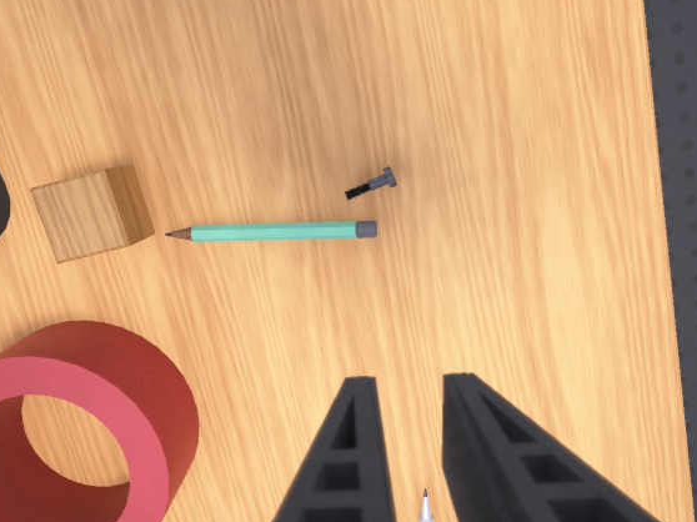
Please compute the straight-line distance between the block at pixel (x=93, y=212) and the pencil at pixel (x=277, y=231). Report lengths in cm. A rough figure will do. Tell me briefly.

About 8 centimeters, straight-line.

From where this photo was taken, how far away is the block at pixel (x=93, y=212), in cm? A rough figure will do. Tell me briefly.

About 24 centimeters from the camera.

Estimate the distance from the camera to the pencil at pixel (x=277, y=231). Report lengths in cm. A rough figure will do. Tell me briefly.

Close to 27 centimeters.

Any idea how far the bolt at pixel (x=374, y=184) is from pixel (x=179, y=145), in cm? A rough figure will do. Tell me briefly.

I get 9 centimeters.

